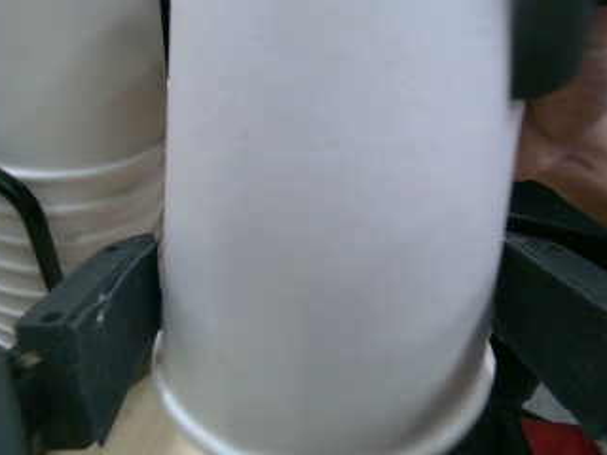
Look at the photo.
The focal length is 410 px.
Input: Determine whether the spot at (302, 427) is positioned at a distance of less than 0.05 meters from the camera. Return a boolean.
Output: false
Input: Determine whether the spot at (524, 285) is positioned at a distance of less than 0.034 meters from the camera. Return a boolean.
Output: false
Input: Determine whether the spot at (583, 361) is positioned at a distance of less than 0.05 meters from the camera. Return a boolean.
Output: false
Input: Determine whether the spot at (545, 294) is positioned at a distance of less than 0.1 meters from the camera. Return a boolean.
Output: true
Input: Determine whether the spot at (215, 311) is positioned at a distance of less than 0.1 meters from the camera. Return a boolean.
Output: true
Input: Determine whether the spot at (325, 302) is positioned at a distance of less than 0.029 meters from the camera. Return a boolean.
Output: false
